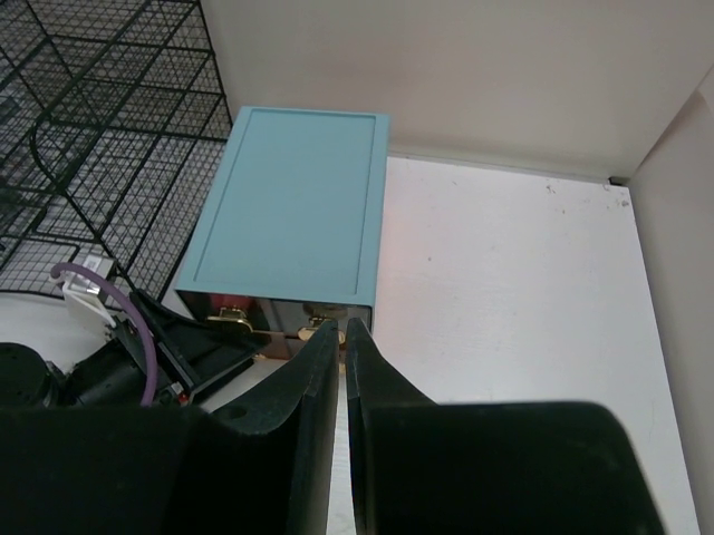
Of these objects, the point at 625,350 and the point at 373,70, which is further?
the point at 373,70

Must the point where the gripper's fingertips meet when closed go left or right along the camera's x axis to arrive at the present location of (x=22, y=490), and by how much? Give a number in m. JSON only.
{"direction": "left", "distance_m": 0.018}

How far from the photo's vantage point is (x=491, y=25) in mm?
482

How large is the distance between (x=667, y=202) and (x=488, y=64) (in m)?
0.28

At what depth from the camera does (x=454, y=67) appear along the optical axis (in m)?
0.53

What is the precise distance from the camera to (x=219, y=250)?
1.225 feet

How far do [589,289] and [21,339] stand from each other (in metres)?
0.65

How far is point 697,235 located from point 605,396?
205 millimetres

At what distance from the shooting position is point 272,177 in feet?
1.37

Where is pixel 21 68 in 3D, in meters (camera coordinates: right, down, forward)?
(-0.420, -0.252, 0.543)

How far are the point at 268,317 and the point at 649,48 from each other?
1.621 feet

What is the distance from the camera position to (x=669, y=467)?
0.42 m

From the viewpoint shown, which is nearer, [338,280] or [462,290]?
[338,280]

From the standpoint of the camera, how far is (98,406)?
338 millimetres

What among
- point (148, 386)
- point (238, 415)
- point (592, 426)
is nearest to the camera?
point (592, 426)

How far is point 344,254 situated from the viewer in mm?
370

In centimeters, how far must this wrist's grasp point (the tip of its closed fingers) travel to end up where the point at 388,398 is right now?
7.0

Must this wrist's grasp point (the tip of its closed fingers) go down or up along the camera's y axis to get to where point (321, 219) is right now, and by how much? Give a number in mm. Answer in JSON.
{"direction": "up", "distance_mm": 65}

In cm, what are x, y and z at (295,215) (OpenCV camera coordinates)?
(-5.7, -4.9, 39.3)

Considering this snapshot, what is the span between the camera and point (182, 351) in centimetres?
36.3

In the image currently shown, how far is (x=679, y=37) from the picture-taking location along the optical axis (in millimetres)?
460

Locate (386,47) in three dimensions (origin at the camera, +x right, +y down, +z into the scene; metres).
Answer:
(0.033, -0.268, 0.525)

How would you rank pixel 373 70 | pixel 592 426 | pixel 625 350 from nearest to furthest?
1. pixel 592 426
2. pixel 625 350
3. pixel 373 70

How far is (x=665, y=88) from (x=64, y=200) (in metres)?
0.78

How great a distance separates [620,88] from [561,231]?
17.9 cm

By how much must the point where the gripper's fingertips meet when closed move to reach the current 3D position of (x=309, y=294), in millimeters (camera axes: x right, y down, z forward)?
(-34, 0, 200)

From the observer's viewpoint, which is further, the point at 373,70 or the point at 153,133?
the point at 153,133
